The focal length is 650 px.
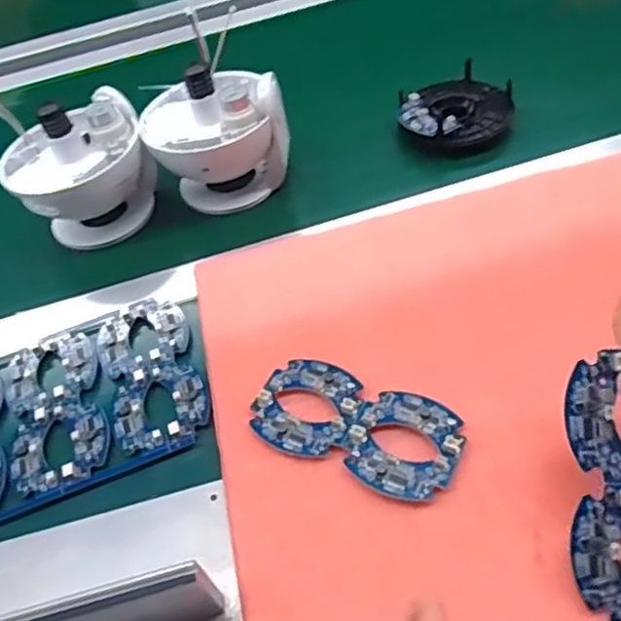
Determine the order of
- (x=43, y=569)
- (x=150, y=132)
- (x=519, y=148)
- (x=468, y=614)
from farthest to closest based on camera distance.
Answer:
(x=519, y=148) > (x=150, y=132) > (x=43, y=569) > (x=468, y=614)

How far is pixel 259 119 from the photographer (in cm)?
52.3

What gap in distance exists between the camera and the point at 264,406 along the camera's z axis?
406mm

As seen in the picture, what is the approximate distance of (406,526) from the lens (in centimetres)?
34.7

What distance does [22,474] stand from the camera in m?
0.419

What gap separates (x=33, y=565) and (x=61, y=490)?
48mm

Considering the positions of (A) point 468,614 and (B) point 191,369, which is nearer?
(A) point 468,614

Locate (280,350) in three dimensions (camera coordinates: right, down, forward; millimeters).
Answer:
(-20, 27, 435)

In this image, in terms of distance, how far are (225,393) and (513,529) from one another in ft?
0.626

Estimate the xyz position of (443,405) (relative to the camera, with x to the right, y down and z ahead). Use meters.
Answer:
(0.080, 0.057, 0.391)

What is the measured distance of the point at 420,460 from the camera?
368 millimetres

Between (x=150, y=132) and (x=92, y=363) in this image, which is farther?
(x=150, y=132)

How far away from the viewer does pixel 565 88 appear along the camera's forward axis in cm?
106.4

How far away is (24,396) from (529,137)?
37.37 inches

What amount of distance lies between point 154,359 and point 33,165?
222 millimetres

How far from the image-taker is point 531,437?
0.375m

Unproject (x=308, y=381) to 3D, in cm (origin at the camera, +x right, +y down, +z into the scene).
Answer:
(-0.2, 4.5, 41.6)

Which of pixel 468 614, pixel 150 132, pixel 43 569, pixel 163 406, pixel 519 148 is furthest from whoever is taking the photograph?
pixel 519 148

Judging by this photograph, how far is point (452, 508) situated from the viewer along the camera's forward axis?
0.351 metres

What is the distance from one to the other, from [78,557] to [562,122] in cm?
102.6

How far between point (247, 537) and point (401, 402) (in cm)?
12.0

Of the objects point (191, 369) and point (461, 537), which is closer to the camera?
point (461, 537)

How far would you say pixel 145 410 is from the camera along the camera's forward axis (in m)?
0.435
